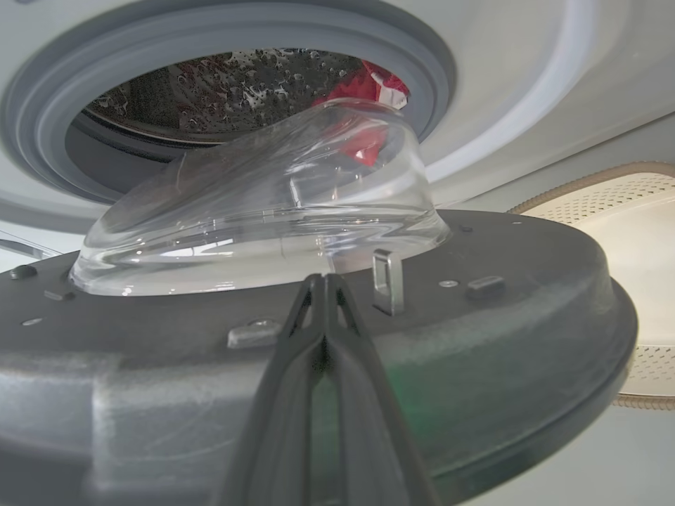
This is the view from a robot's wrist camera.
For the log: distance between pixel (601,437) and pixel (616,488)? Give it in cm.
5.9 centimeters
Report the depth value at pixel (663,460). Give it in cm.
39.1 centimeters
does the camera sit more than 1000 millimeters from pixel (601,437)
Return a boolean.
false
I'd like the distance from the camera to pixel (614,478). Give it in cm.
43.3 centimeters
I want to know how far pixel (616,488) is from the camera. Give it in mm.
430 millimeters
